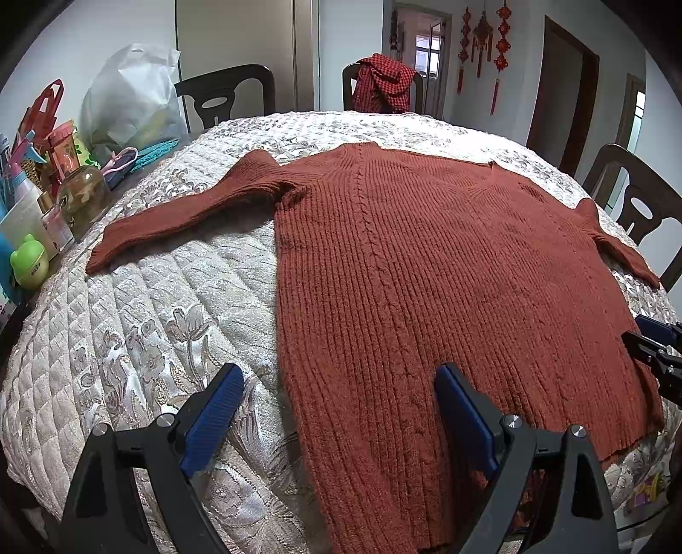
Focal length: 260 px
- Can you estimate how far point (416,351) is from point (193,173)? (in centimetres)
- My estimate is 36 cm.
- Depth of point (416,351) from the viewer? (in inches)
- Depth: 5 in.
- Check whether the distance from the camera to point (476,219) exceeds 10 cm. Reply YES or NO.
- YES
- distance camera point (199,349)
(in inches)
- It's roughly 5 in from the lens.
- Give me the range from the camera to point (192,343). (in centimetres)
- Depth: 13 cm.
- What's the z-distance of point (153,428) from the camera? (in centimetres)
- Somewhere near 6 cm.
